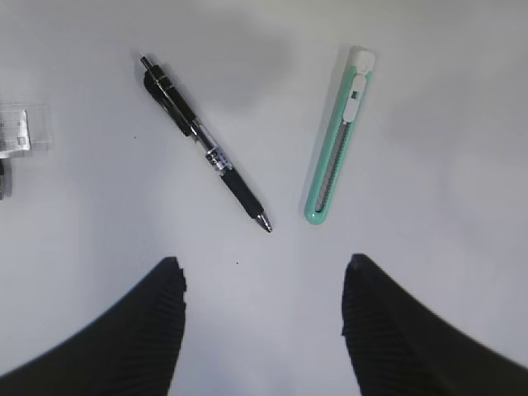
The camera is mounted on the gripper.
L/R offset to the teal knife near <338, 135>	right by 0.058 m
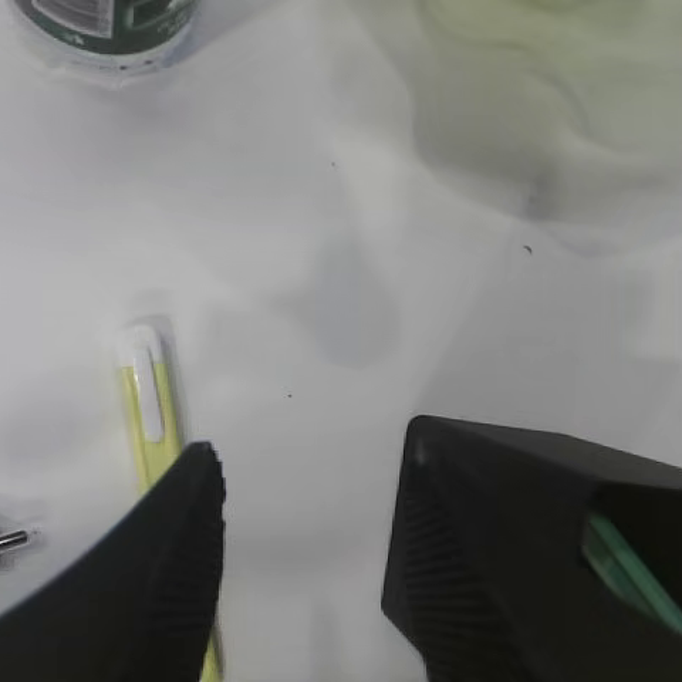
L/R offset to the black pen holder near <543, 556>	right by 0.026 m
